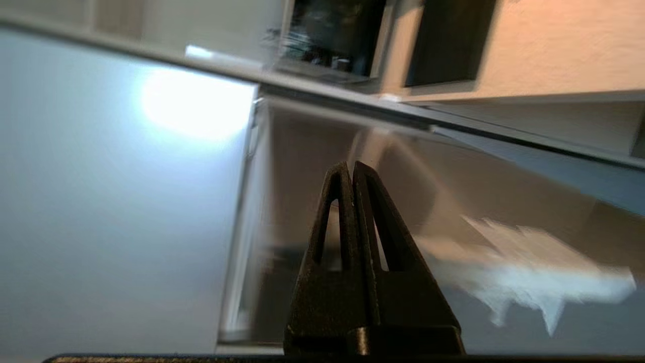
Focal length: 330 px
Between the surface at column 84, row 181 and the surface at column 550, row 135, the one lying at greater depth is the surface at column 550, row 135.
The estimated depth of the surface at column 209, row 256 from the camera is 65.3 cm.
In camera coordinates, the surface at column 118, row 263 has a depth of 61.9 cm.
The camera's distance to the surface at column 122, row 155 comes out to 58.8 cm.
